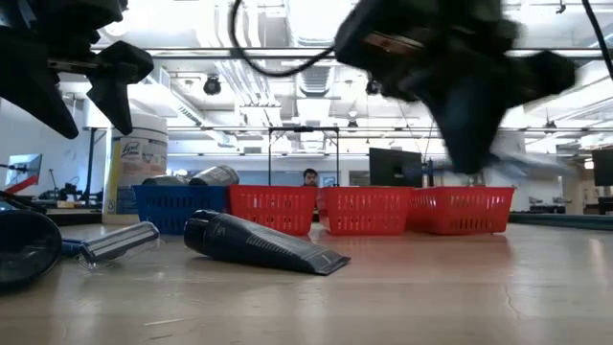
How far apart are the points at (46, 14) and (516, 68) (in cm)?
37.9
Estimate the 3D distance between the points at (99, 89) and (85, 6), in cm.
8.9
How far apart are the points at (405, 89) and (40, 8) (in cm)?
31.9
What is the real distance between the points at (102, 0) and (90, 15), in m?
0.026
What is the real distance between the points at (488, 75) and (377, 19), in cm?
8.1
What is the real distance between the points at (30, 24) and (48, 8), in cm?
2.2
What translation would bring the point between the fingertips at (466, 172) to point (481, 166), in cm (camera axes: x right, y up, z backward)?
0.8, 0.4, 0.3
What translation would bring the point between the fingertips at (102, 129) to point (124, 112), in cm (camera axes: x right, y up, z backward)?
0.7, 2.1, -2.4
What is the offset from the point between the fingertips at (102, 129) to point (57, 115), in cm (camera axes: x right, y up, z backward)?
-1.6, 0.8, 3.4
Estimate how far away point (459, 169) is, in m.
0.211
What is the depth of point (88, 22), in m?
0.304
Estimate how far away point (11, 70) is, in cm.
26.2
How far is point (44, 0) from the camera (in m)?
0.267
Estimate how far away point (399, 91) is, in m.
0.290
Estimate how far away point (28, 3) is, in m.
0.268
